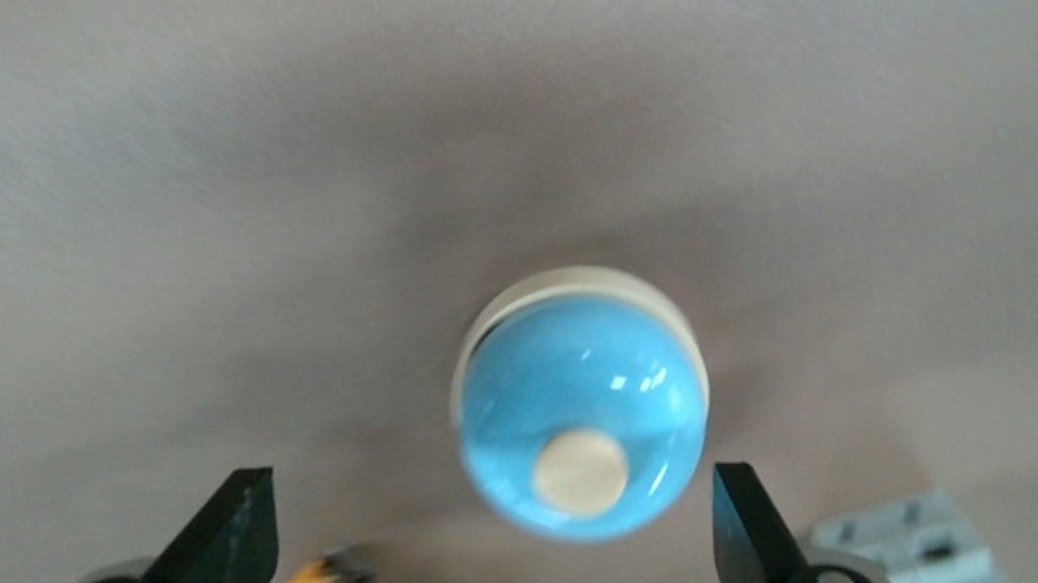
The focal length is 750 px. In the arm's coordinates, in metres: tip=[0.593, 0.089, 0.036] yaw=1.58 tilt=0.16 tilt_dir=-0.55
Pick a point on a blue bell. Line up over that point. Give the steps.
Blue bell: pixel (583, 406)
Where the gripper would land: (493, 478)
Offset right in the image ≈ 0.020 m
Offset up in the image ≈ 0.019 m
Image right, in the arm's axes = (cos(yaw), sin(yaw)) = (cos(1.58), sin(1.58)) = (-0.009, 1.000)
Image up, in the arm's axes = (-sin(yaw), cos(yaw)) = (-1.000, -0.009)
Move = offset right · image right + offset up · image up = 0.020 · (-0.009, 1.000) + 0.019 · (-1.000, -0.009) = (-0.019, 0.020) m
New position = tip + move = (0.593, 0.089) + (-0.019, 0.020) = (0.574, 0.109) m
Distance to move = √((-0.019)² + 0.020²) = 0.028 m
Lined up already (within 0.02 m)? 0.028 ≥ 0.02, so no
